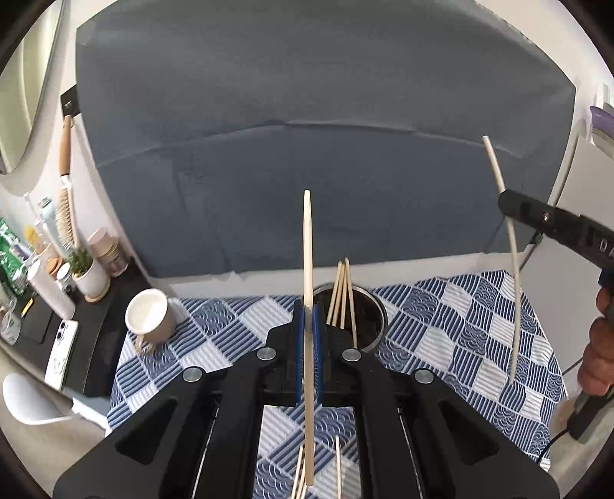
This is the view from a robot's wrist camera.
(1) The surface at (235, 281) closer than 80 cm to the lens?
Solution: yes
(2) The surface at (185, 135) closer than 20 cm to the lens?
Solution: no
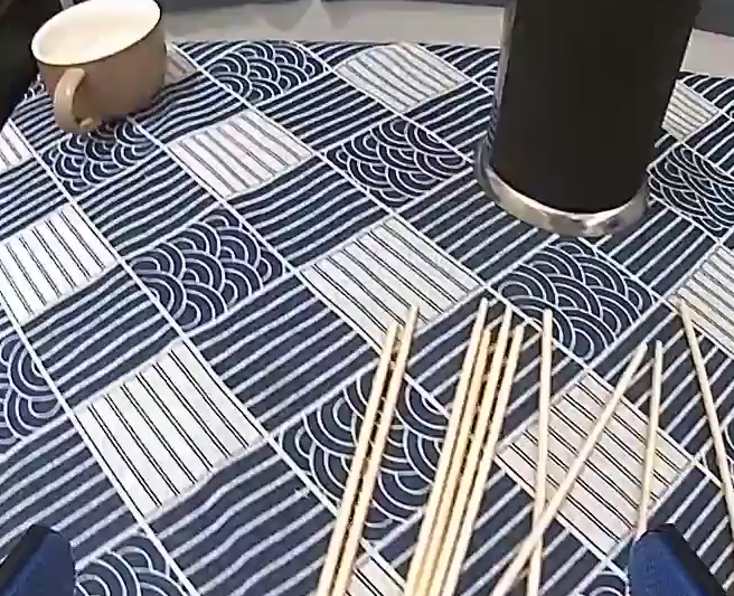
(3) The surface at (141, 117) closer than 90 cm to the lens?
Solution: yes
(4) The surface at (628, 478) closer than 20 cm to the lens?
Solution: no
